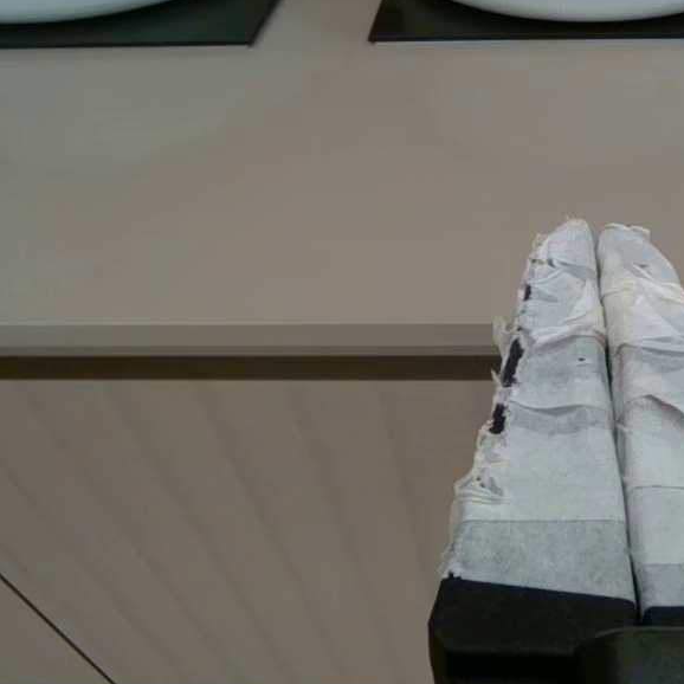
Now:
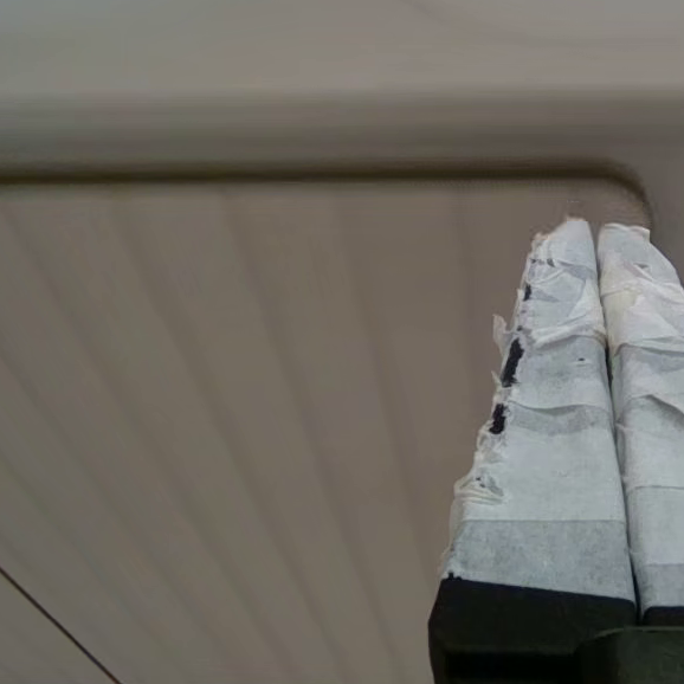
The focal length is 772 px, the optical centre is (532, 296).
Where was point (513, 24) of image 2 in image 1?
[519, 239]
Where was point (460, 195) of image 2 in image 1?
[477, 387]
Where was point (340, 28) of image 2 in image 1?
[378, 243]
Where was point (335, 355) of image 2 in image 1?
[370, 492]
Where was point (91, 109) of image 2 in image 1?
[186, 329]
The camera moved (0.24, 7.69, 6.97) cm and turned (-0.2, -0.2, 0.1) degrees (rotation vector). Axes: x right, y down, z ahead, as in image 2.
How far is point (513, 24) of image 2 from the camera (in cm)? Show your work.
In image 1: (519, 239)
Lens distortion: small
Corrected for the turn = (519, 239) rotated by (0.2, 0.2, -0.1) degrees = (522, 236)
Shift in y = 236 - 24 = 212 px
Pixels from centre = 236 - 296 = -60 px
Depth = (focal length × move down - pixels from centre × move ahead) / shift = (772 × 7.69 - (-60) × 6.97) / 212 = (5936.68 - (-418.2)) / 212 = 6354.88 / 212 = 30.0 cm
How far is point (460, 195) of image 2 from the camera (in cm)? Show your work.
In image 1: (477, 387)
Lens distortion: small
Corrected for the turn = (477, 387) rotated by (0.2, 0.2, -0.1) degrees = (480, 384)
Shift in y = 384 - 195 = 189 px
Pixels from centre = 384 - 296 = 88 px
Depth = (focal length × move down - pixels from centre × move ahead) / shift = (772 × 7.69 - 88 × 6.97) / 189 = (5936.68 - 613.36) / 189 = 5323.32 / 189 = 28.2 cm
